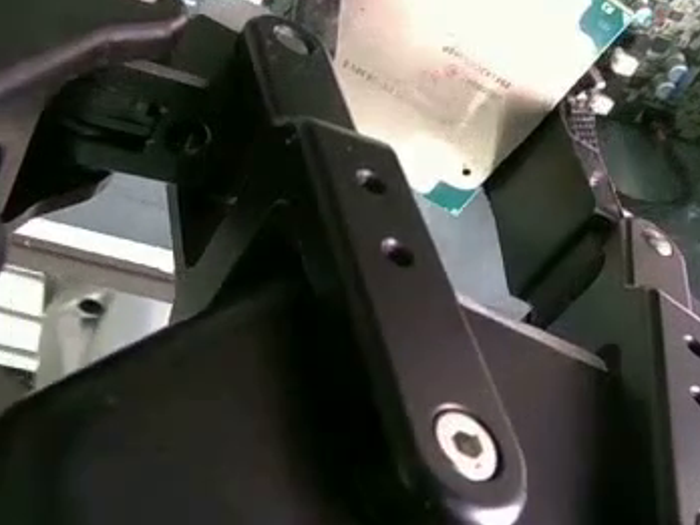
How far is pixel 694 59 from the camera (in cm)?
32.3

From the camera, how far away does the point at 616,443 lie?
0.090 m

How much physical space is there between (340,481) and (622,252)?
0.074m

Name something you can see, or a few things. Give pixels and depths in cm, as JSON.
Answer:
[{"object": "cpu", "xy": [461, 37], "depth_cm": 14.4}]

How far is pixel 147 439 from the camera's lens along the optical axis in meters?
0.063

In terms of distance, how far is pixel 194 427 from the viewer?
6.6 cm

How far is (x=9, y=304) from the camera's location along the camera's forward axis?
494mm

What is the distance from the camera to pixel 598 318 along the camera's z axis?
116 millimetres

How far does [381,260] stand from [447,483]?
0.026 m

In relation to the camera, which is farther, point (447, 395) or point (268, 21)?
point (268, 21)

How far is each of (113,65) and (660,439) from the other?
0.079 m

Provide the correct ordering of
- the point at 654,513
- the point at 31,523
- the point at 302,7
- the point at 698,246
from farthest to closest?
the point at 698,246 → the point at 302,7 → the point at 654,513 → the point at 31,523

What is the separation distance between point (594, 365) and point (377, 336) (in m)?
0.042

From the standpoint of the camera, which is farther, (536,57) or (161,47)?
(536,57)

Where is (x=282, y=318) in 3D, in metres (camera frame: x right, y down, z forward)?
(-0.007, 0.006, 0.080)

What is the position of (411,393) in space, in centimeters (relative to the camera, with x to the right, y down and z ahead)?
(0.5, 1.1, 6.9)

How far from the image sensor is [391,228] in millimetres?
87

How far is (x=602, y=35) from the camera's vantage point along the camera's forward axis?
0.470ft
